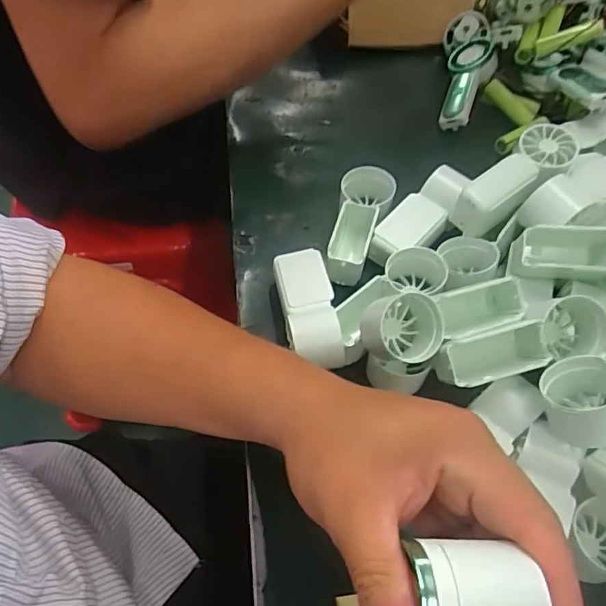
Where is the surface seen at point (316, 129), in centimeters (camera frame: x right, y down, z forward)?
(1.1, -15.5, 50.6)

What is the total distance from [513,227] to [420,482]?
9.85 inches

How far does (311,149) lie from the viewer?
49.4 centimetres

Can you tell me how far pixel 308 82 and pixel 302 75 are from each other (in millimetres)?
11

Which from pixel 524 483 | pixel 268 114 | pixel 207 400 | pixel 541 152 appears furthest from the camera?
pixel 268 114

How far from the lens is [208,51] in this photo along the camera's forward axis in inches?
15.95

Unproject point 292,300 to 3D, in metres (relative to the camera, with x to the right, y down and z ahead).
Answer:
(-0.008, -0.001, 0.355)

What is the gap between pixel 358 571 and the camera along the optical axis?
0.597 feet

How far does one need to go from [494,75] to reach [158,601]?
0.530 meters

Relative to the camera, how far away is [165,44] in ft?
1.294

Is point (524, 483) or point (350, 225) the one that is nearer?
point (524, 483)

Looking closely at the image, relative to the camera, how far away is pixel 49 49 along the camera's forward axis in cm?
38.9

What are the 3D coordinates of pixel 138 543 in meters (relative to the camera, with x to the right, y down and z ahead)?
(-0.133, 0.195, 0.408)

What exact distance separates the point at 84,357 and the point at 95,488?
0.186 meters

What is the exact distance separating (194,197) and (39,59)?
0.252 meters

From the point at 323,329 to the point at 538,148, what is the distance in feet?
0.658

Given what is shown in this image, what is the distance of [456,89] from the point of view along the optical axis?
1.666ft

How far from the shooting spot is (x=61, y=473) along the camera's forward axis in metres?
0.421

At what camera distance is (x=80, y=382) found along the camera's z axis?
11.74 inches

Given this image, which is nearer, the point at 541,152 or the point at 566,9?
the point at 541,152

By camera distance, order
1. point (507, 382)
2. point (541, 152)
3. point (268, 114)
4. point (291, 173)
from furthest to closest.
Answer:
point (268, 114), point (291, 173), point (541, 152), point (507, 382)

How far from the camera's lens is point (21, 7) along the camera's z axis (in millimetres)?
374

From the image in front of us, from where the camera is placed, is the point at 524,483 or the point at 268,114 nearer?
the point at 524,483
